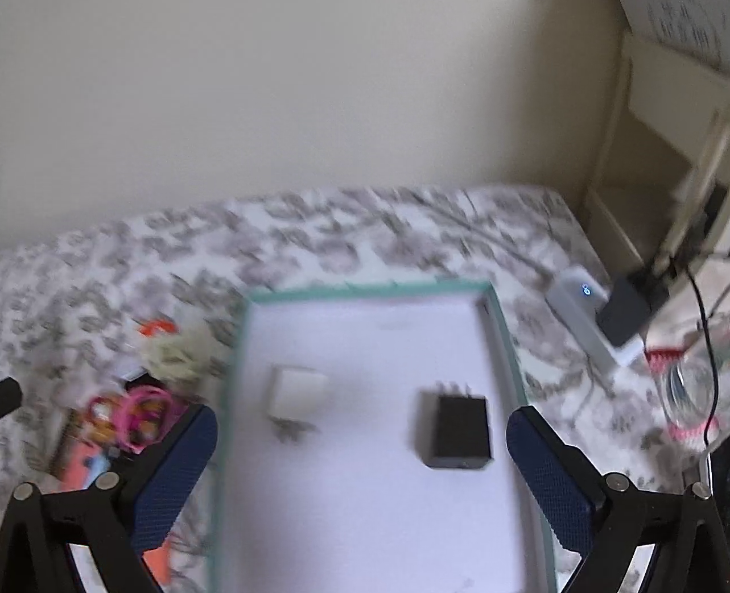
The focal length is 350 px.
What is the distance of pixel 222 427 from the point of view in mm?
263

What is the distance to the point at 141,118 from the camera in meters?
0.392

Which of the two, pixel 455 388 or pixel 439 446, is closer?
pixel 439 446

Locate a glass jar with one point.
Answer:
(705, 376)

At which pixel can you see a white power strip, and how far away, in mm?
(589, 322), 280 mm

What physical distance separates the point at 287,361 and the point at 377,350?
3.14 inches

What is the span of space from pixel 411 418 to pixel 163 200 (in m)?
0.494

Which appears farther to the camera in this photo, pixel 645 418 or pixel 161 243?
pixel 161 243

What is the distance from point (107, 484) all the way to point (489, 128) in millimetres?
521

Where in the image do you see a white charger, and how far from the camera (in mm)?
[295,393], 253 mm

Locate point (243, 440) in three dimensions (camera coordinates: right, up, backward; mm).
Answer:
(-98, -116, -254)

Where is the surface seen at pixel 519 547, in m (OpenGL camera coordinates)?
(0.112, -0.179, -0.186)

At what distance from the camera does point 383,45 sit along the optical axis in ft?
1.153

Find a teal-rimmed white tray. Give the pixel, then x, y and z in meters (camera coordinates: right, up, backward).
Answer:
(507, 355), at (0.119, -0.049, -0.273)

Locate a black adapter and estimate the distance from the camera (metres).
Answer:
(623, 319), 0.238 metres

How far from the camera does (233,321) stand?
0.336 metres

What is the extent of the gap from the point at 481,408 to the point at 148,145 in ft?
1.805

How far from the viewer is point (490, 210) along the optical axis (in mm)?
435

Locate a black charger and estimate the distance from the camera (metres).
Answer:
(458,432), 0.224 metres

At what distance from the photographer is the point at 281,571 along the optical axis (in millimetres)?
186

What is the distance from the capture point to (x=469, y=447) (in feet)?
0.706

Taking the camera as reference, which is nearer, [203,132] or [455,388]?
[455,388]

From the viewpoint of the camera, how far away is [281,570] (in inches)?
7.32
